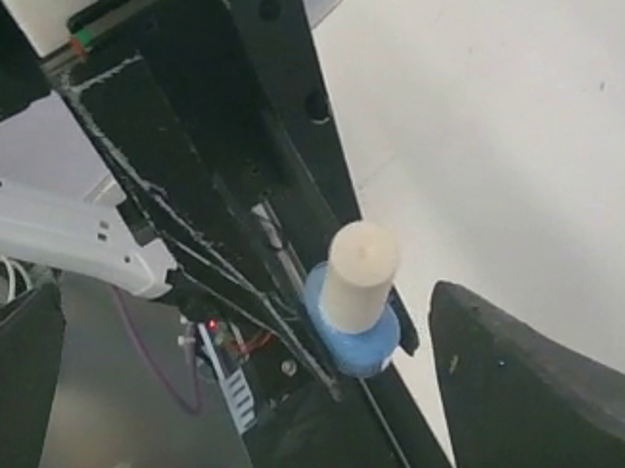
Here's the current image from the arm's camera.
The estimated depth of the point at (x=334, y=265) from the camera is 16 cm.
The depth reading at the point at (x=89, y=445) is 82 cm.
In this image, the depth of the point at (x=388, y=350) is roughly 21 cm.
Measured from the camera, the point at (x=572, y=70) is 63 cm away.
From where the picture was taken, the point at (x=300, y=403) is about 68 cm away.
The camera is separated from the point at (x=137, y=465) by 77 cm.
